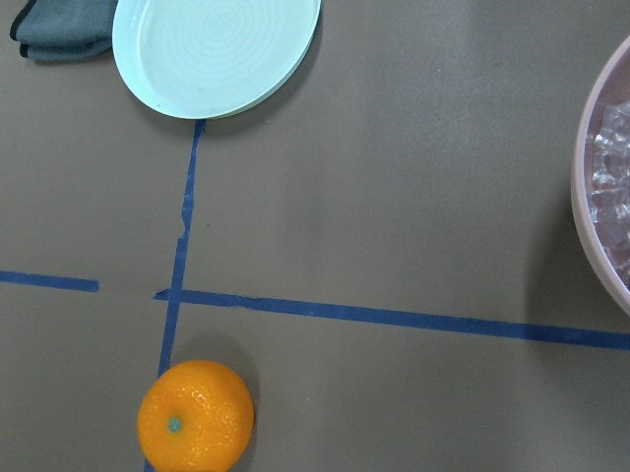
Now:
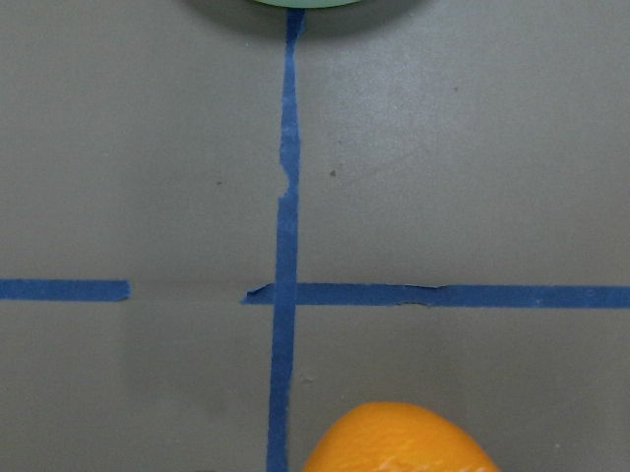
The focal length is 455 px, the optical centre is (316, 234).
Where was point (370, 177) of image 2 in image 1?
[228, 228]
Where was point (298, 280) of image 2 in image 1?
[183, 288]
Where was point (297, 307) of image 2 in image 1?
[180, 303]
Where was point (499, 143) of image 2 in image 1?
[305, 210]
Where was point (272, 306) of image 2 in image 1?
[167, 301]
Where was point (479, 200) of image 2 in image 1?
[288, 246]
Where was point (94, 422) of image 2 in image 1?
[77, 355]
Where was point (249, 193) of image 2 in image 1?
[163, 234]
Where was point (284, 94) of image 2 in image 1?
[188, 174]
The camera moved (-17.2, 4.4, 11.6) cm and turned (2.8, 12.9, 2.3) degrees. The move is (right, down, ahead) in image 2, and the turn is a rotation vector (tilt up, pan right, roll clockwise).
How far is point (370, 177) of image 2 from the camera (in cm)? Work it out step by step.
In image 1: (228, 228)
Lens distortion: small
Corrected for the turn = (228, 228) rotated by (-2.8, -12.9, -2.3) degrees = (115, 257)
Shift in x = 115 - 370 = -255 px
Pixels from centre = 115 - 316 = -201 px
Depth = (focal length * move right - pixels from centre * move ahead) / shift = (455 * (-17.2) - (-201) * 11.6) / (-255) = (-7826 - (-2331.6)) / (-255) = -5494.4 / (-255) = 21.5 cm
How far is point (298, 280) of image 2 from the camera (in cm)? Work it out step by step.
In image 1: (183, 288)
Lens distortion: small
Corrected for the turn = (183, 288) rotated by (-2.8, -12.9, -2.3) degrees = (63, 325)
Shift in x = 63 - 298 = -235 px
Pixels from centre = 63 - 316 = -253 px
Depth = (focal length * move right - pixels from centre * move ahead) / shift = (455 * (-17.2) - (-253) * 11.6) / (-235) = (-7826 - (-2934.8)) / (-235) = -4891.2 / (-235) = 20.8 cm
